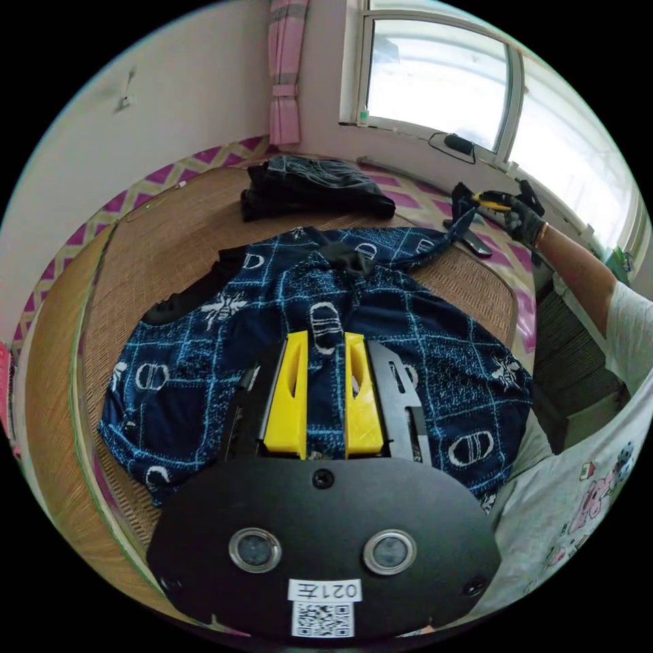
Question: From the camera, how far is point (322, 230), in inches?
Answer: 22.3 in

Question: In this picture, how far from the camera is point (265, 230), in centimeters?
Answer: 57.0 cm

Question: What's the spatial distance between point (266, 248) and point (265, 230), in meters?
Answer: 0.142 m

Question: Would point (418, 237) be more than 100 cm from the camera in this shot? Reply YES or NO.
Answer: NO

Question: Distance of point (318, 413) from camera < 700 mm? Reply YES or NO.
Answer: YES

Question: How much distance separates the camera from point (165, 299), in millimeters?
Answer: 405 mm

